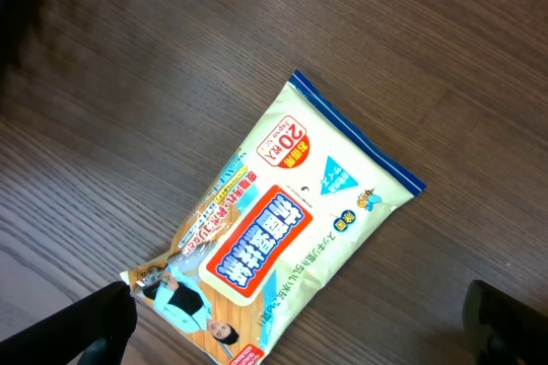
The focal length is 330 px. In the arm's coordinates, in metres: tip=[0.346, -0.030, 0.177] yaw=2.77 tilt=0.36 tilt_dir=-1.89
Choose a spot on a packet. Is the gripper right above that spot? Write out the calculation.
Packet: at (306, 189)
Going straight down, the gripper lands at: (300, 206)
Offset right in the picture: about 0.004 m
Offset up in the picture: about 0.014 m
Picture right, in the arm's axes = (cos(yaw), sin(yaw)) = (cos(2.77), sin(2.77)) = (-0.932, 0.363)
Picture up, in the arm's axes = (-sin(yaw), cos(yaw)) = (-0.363, -0.932)
Move = offset right * picture right + offset up * picture up = 0.004 * (-0.932, 0.363) + 0.014 * (-0.363, -0.932) = (-0.009, -0.012) m
Goal = tip + move = (0.346, -0.030) + (-0.009, -0.012) = (0.337, -0.042) m
Distance to move = sqrt((-0.009)^2 + (-0.012)^2) = 0.015 m
Lined up (within 0.02 m)? 0.015 < 0.02, so yes
